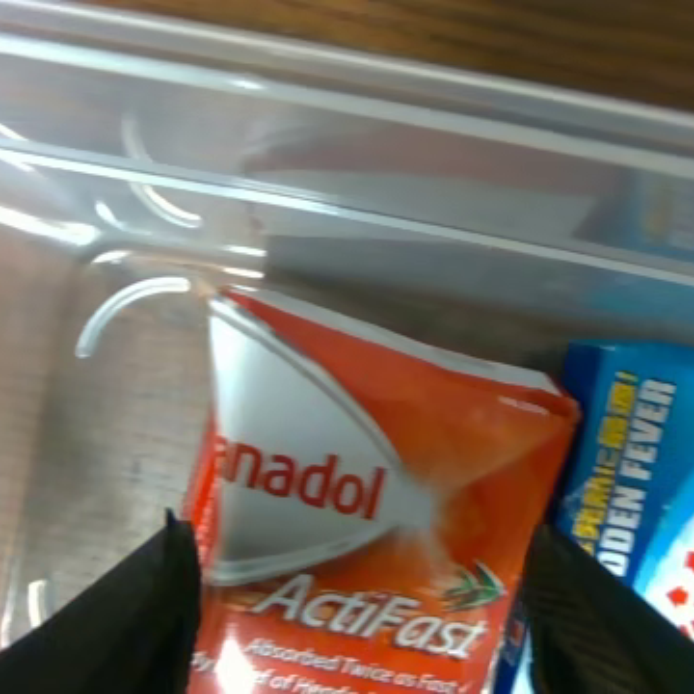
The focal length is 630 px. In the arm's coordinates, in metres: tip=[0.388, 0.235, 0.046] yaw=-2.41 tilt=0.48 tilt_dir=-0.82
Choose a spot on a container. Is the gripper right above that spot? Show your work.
Container: at (112, 162)
Where the gripper would land: (361, 574)
Error right in the picture ≈ -0.060 m
Error up in the picture ≈ 0.081 m
Picture right, in the arm's axes = (cos(yaw), sin(yaw)) = (cos(-2.41), sin(-2.41)) = (-0.744, -0.668)
Picture up, in the arm's axes = (-sin(yaw), cos(yaw)) = (0.668, -0.744)
Move = error right × picture right + error up × picture up = -0.060 × (-0.744, -0.668) + 0.081 × (0.668, -0.744) = (0.099, -0.020) m
New position = tip + move = (0.388, 0.235) + (0.099, -0.020) = (0.487, 0.215) m
Length of the move = √(0.099² + (-0.020)²) = 0.101 m
Lined up (within 0.02 m)? 0.101 ≥ 0.02, so no
